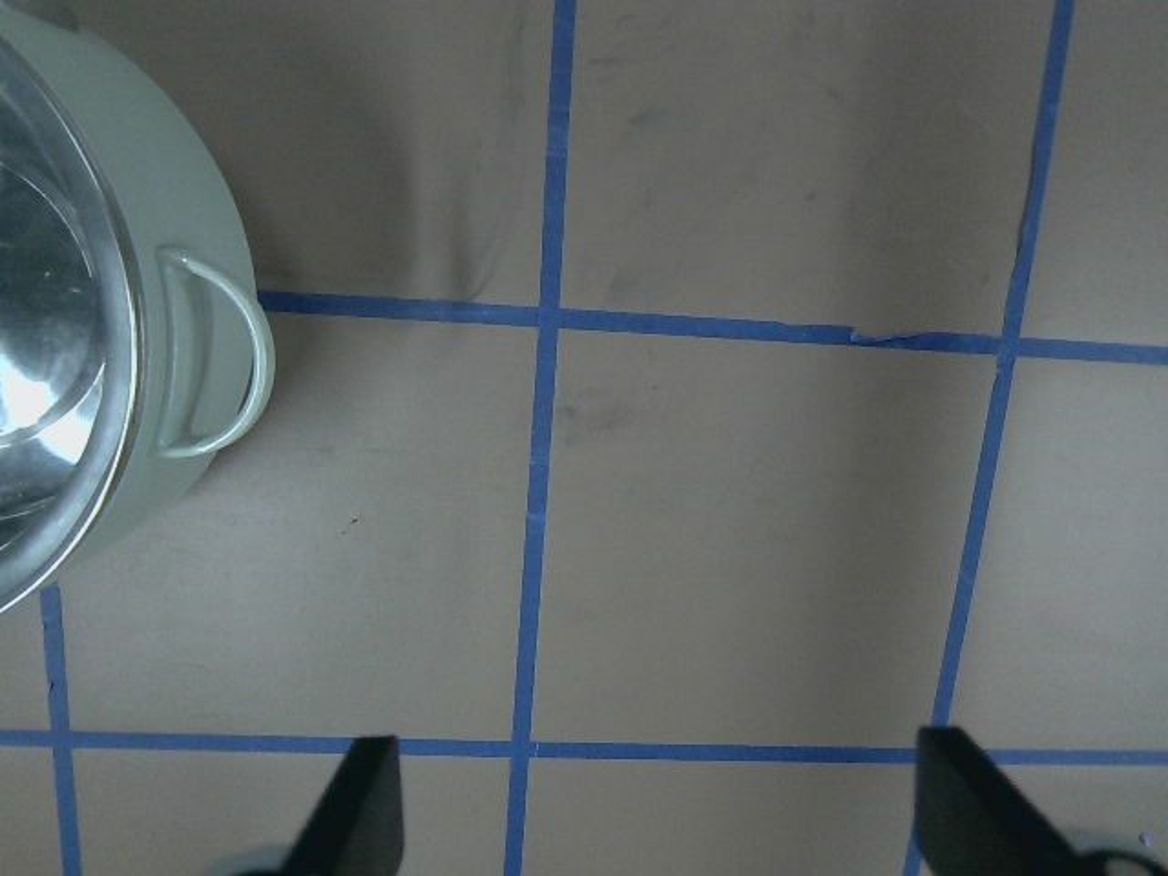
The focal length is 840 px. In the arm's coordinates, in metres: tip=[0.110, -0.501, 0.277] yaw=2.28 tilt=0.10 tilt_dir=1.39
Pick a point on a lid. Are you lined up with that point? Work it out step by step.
Lid: at (66, 314)
Where the gripper would land: (578, 460)
Gap right in the picture ≈ -0.222 m
Gap up in the picture ≈ 0.079 m
Picture right, in the arm's axes = (cos(yaw), sin(yaw)) = (cos(2.28), sin(2.28)) = (-0.651, 0.759)
Picture up, in the arm's axes = (-sin(yaw), cos(yaw)) = (-0.759, -0.651)
Move = gap right · picture right + gap up · picture up = -0.222 · (-0.651, 0.759) + 0.079 · (-0.759, -0.651) = (0.085, -0.220) m
New position = tip + move = (0.110, -0.501) + (0.085, -0.220) = (0.195, -0.721) m
Distance to move = √(0.085² + (-0.220)²) = 0.236 m
Lined up (within 0.02 m)? 0.236 ≥ 0.02, so no
